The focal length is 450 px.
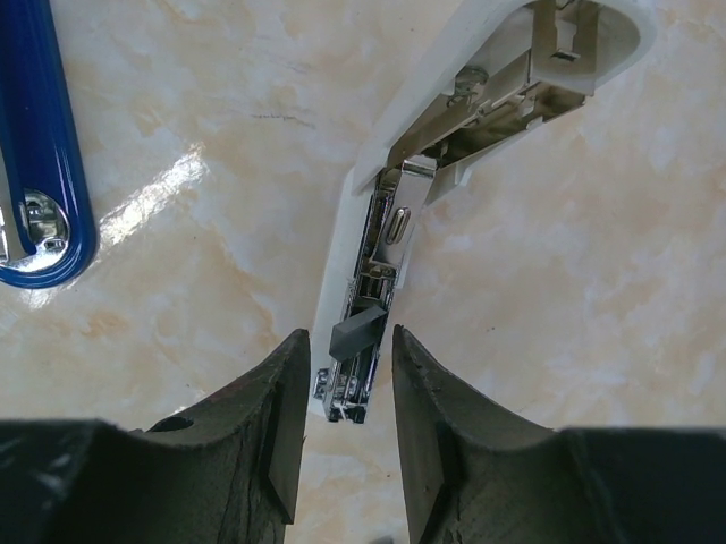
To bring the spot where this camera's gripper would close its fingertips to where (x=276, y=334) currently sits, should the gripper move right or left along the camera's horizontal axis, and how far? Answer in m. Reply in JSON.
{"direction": "left", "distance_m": 0.032}

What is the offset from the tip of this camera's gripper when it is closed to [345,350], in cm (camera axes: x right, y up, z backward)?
(-0.2, -0.6, -0.8)

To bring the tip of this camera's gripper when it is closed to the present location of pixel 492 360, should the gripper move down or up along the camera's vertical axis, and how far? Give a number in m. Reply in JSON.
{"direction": "down", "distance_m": 0.020}

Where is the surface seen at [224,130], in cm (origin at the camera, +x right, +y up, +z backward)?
(-5.1, 5.3, -16.2)

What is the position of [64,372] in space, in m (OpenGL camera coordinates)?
(-0.114, -0.037, -0.167)

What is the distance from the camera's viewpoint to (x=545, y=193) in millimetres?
198

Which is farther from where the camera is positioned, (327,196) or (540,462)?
(327,196)

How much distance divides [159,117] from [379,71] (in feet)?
0.271

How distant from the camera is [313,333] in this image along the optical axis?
0.187 meters

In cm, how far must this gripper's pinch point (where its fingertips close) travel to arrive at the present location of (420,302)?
5.5

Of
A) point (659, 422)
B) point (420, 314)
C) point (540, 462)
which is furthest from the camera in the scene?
point (659, 422)

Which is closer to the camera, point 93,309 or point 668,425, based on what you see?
point 93,309

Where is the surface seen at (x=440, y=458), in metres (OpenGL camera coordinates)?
(0.012, -0.027, -0.065)

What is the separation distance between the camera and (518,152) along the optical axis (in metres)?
0.191

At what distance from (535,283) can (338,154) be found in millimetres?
109

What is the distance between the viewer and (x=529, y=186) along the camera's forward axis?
0.195m

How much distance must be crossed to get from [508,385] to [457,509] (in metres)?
0.168

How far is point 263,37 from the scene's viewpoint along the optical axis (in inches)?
6.23

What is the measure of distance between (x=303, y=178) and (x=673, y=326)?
207 millimetres

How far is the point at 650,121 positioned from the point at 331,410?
19.2 cm

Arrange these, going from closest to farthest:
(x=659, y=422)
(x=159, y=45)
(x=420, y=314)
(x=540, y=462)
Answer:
(x=540, y=462), (x=159, y=45), (x=420, y=314), (x=659, y=422)

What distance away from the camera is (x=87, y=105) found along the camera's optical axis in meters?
0.150

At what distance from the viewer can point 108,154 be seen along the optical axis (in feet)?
0.508

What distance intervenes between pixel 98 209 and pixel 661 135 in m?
0.243

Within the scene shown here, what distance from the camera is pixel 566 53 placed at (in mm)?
74

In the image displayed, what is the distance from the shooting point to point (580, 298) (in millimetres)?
215
